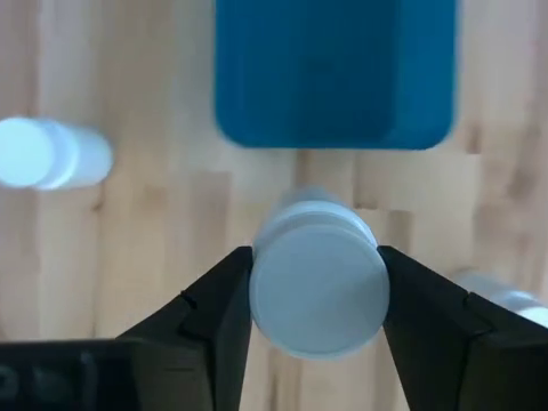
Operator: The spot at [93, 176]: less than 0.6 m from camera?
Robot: yes
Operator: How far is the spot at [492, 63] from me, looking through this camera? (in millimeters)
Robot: Close to 250 mm.
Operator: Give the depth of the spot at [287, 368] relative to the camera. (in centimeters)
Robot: Roughly 27.6 cm from the viewpoint.
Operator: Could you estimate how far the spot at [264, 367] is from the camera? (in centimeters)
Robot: It's 27.6 cm away.
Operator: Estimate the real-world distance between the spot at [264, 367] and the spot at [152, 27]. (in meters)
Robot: About 0.251 m, straight-line.
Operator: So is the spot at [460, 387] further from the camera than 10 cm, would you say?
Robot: no
